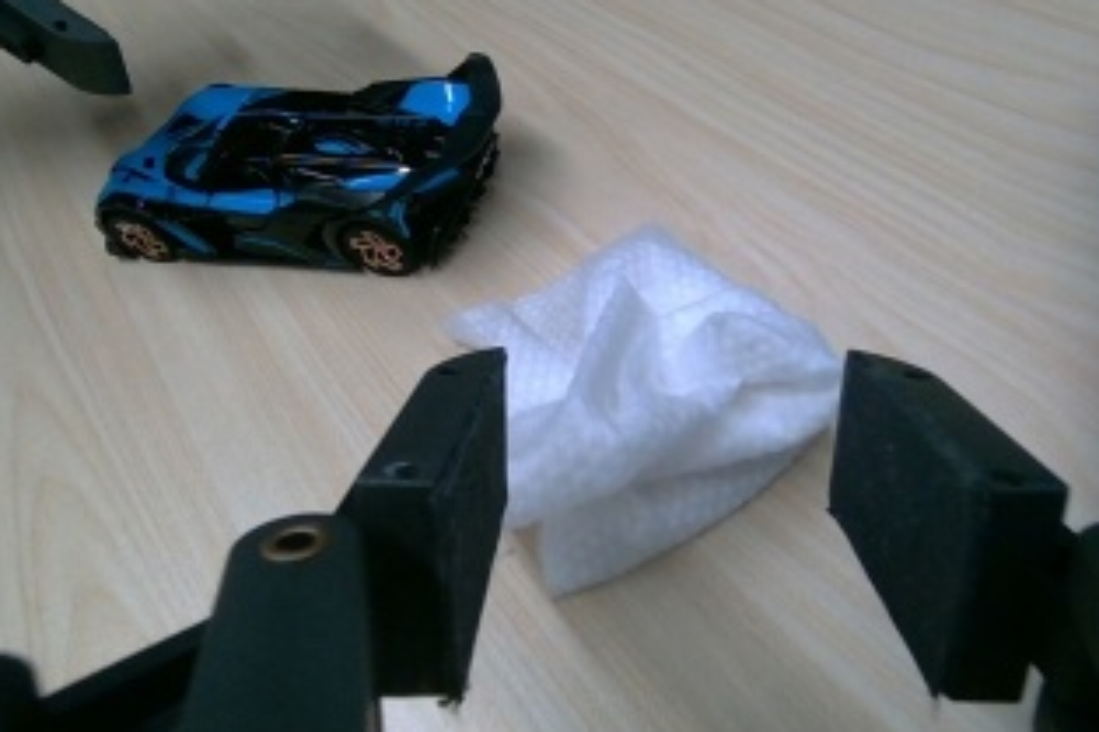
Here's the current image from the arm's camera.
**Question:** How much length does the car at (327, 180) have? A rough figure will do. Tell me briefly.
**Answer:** 5 inches end to end.

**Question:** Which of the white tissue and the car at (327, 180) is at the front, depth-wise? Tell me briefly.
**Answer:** The white tissue, by the look of it.

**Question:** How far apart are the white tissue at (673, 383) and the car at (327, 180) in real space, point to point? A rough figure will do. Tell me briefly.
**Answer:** They're about 5 inches apart.

